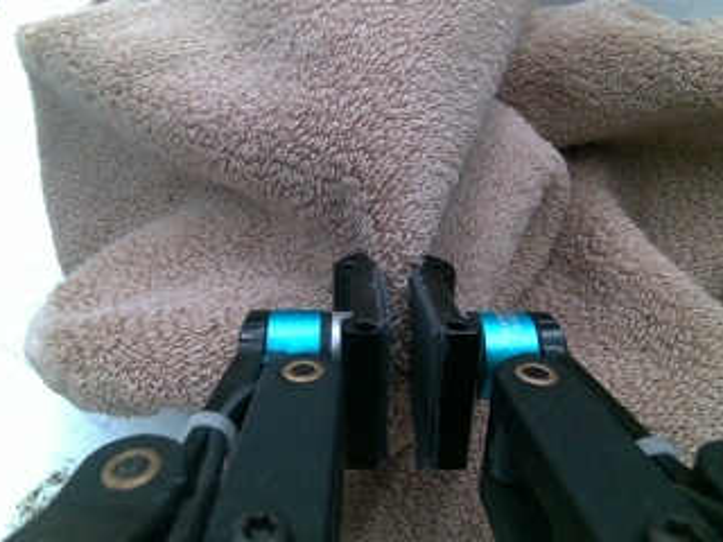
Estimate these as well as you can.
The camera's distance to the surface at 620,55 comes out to 0.152 m.
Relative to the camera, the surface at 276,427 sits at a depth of 0.059 m.
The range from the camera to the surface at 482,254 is 0.131 m.
